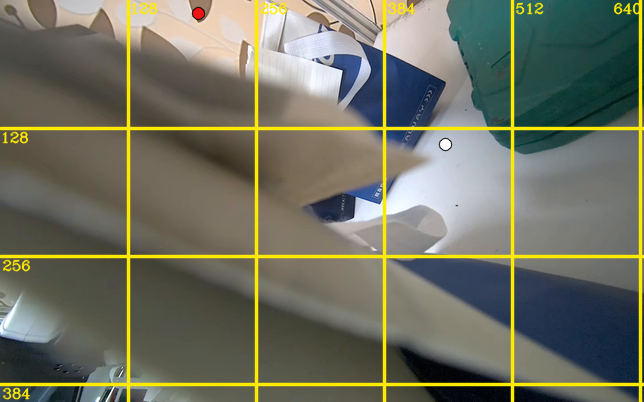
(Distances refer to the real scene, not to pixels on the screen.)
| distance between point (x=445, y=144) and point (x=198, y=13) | 65 centimeters |
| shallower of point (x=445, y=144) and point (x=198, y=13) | point (x=445, y=144) |
